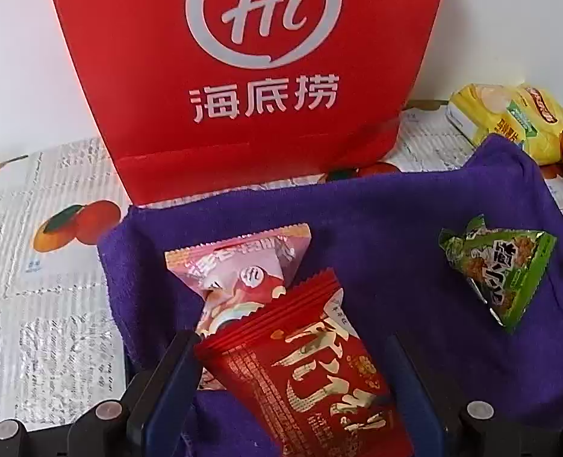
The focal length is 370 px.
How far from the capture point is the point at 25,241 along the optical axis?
261 millimetres

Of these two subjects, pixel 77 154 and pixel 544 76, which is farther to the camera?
pixel 544 76

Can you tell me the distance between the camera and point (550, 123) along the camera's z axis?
1.048ft

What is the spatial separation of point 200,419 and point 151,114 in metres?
0.19

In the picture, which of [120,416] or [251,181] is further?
[251,181]

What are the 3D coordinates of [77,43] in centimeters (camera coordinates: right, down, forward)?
(-11.4, -10.4, 16.5)

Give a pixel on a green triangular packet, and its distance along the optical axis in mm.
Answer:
(497, 263), 202 mm

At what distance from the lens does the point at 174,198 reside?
0.948 ft

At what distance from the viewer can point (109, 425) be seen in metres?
0.07

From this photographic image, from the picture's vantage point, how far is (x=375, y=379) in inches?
4.09

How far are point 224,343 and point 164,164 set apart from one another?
7.21 inches

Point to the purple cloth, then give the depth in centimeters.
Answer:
(376, 210), 25.8 centimeters

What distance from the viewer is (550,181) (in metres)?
0.32

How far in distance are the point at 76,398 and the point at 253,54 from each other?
0.766ft

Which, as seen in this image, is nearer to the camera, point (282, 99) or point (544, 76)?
point (282, 99)

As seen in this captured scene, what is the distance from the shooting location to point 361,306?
22.7 cm

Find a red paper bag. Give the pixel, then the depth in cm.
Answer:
(251, 11), 17.5 cm

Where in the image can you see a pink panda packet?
[239, 259]

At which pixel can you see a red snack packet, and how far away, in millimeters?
(304, 391), 102 millimeters

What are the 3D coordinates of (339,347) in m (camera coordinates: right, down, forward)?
(0.018, 0.037, 0.108)

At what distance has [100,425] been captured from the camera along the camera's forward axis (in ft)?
0.22

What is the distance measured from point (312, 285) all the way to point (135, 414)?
0.233 feet
